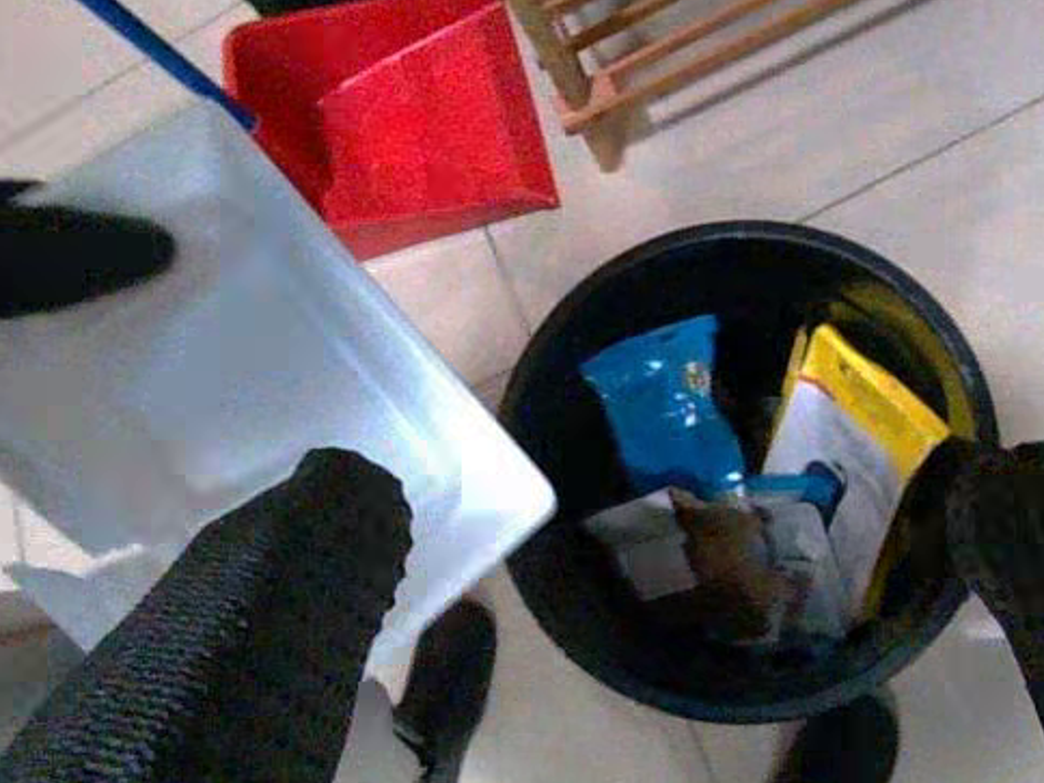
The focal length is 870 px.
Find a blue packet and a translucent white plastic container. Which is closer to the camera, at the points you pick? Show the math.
Blue packet: at (650, 378), depth: about 52.0 cm
Translucent white plastic container: at (139, 410), depth: about 25.6 cm
Depths: 25.6 < 52.0
Closer: translucent white plastic container
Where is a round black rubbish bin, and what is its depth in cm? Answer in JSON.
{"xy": [771, 277], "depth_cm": 50.9}
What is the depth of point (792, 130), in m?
0.72
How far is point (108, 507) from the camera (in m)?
0.25
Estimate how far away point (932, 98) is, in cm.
69.7
